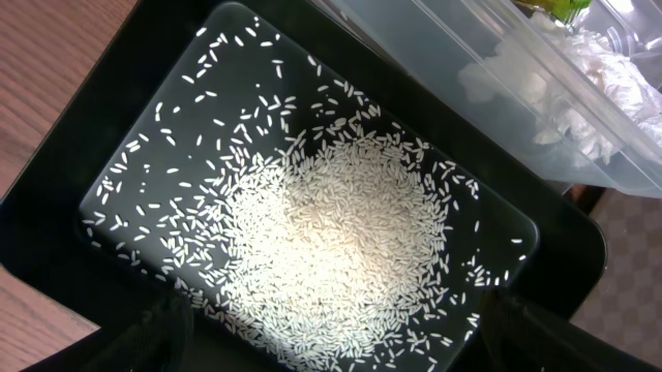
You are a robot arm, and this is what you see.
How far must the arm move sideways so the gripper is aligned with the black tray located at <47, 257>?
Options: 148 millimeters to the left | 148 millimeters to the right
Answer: 148 millimeters to the left
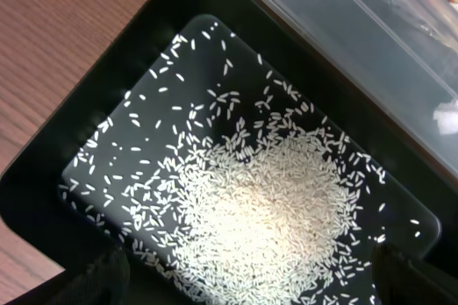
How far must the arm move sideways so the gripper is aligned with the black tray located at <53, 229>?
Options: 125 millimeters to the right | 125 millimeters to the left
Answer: 125 millimeters to the left
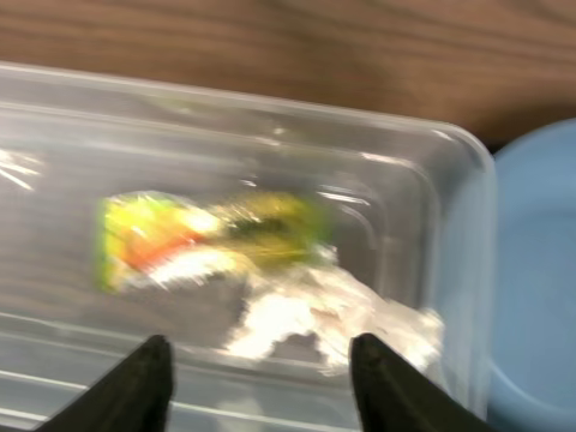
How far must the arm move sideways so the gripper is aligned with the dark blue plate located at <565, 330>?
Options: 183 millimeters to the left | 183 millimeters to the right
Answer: 183 millimeters to the right
